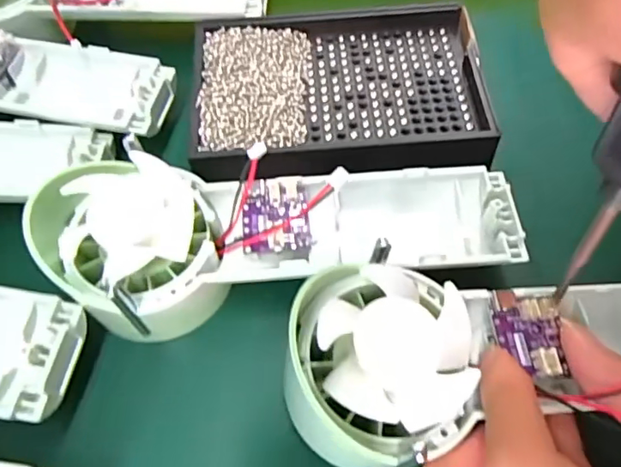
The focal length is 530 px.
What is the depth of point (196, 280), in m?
0.178
